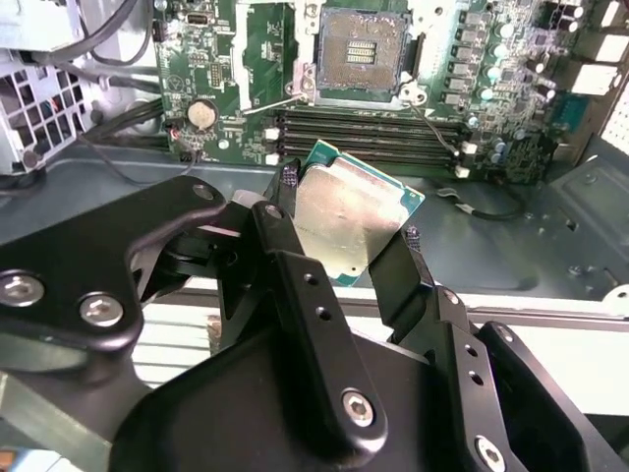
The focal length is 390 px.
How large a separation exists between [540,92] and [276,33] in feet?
0.628

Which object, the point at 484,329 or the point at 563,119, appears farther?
the point at 563,119

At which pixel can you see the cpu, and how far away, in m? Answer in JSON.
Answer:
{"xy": [347, 218], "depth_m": 0.154}

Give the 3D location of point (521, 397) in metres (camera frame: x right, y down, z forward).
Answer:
(0.054, 0.043, 0.100)

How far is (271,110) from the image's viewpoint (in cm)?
29.0

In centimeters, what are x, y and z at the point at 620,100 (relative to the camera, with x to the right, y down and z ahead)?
(19.5, -8.4, 24.4)

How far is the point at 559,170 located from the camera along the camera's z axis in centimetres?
28.9

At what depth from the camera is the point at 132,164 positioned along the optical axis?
0.307 metres

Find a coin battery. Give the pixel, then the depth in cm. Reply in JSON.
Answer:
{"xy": [202, 112], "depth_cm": 28.7}

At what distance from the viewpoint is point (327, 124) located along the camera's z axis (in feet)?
0.964

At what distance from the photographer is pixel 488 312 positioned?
0.647ft

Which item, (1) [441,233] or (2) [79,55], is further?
(1) [441,233]

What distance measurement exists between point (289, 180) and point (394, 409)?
0.281 feet

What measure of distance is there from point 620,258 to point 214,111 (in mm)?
270

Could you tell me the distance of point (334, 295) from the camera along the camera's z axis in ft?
0.288

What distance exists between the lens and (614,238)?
21.1 centimetres

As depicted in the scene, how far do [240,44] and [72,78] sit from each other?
0.127m

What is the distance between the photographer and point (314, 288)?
0.283ft

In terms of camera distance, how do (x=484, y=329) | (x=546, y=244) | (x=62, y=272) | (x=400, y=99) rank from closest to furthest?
(x=62, y=272) → (x=484, y=329) → (x=546, y=244) → (x=400, y=99)

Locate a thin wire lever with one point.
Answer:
(275,104)
